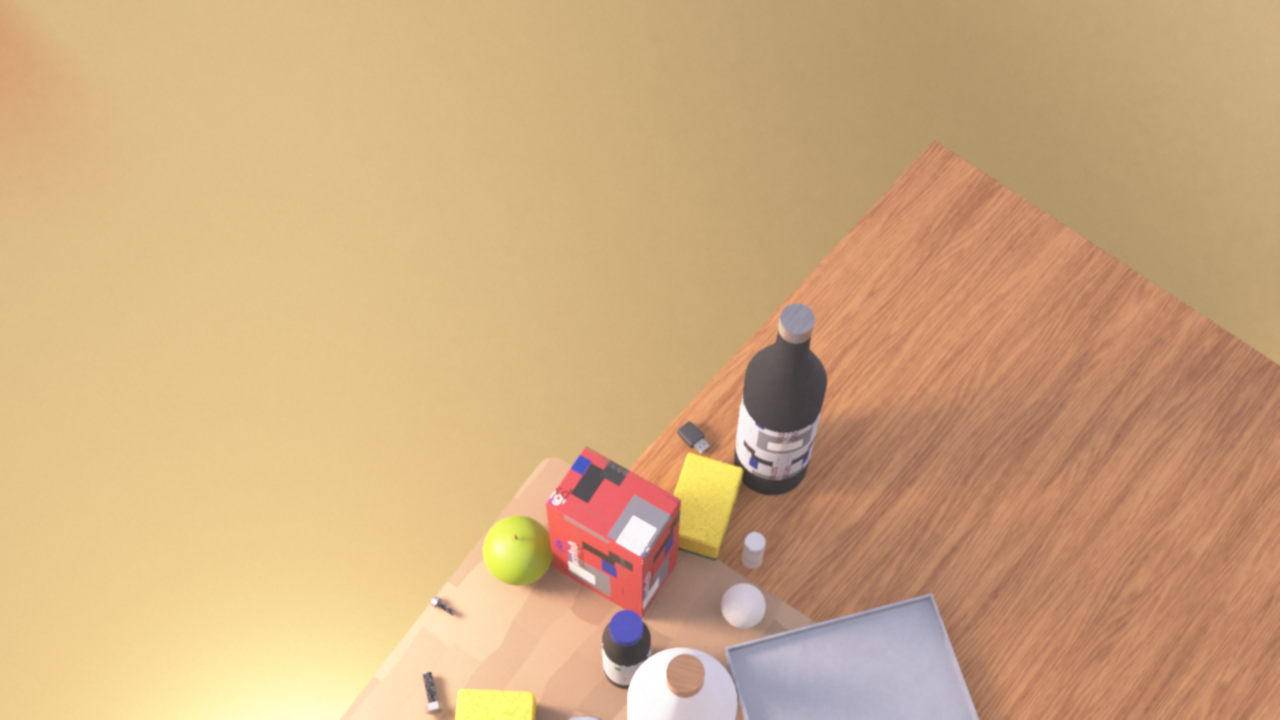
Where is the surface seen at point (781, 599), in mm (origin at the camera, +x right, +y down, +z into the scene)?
(139, 235, 1562)

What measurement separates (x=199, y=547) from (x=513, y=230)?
677 millimetres

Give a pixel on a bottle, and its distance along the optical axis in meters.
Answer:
(625, 647), 1.428 meters

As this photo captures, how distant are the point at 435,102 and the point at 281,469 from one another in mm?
680

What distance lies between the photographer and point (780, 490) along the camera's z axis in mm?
1603

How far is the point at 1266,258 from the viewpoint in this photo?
2.474 m

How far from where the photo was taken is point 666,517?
1.423 m

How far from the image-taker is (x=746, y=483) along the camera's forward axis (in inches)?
63.46

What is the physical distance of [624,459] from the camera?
231.3 cm

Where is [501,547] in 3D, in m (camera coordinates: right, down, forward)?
(-0.132, 0.179, 1.522)

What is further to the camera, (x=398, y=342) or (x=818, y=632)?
(x=398, y=342)

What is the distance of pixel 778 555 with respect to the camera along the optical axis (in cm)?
158.3

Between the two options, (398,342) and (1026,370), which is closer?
(1026,370)

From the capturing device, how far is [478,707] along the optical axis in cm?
147.2

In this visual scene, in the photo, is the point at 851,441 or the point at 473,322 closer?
the point at 851,441

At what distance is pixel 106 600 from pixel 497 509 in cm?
55.5

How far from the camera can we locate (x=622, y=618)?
142.2 centimetres

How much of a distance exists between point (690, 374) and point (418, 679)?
0.945 meters
